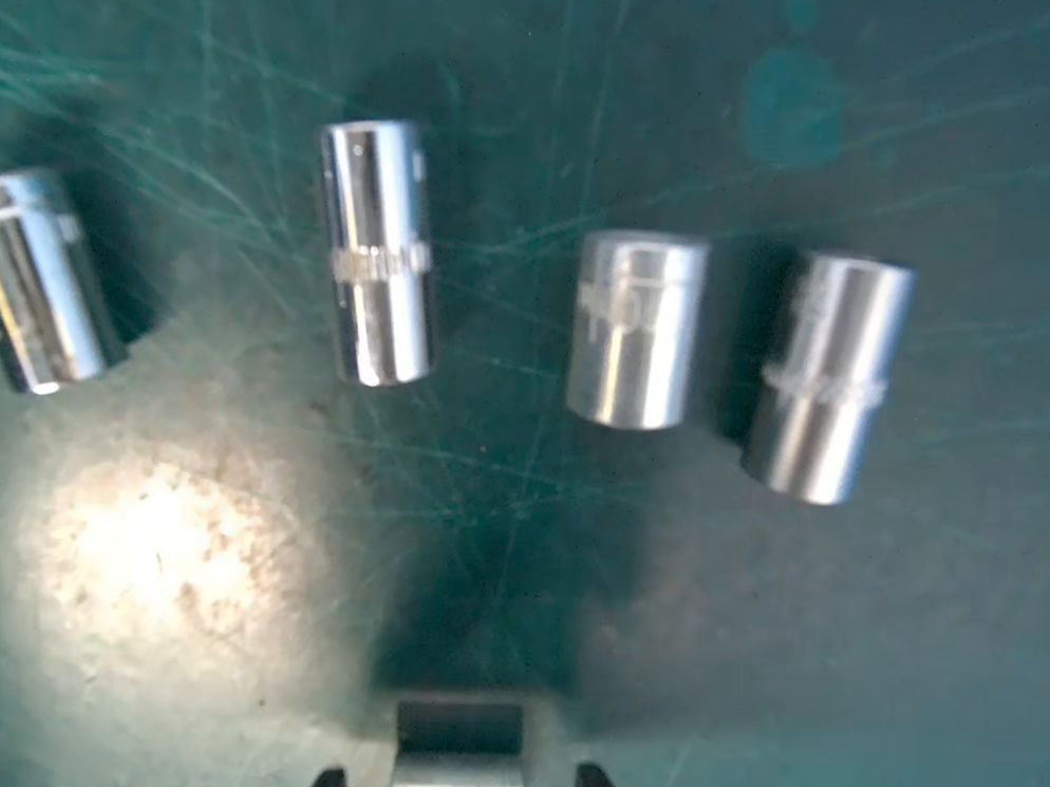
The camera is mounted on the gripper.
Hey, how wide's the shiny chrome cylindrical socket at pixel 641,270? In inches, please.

About 0.5in.

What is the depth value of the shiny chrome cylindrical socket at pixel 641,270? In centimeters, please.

About 7.3cm.

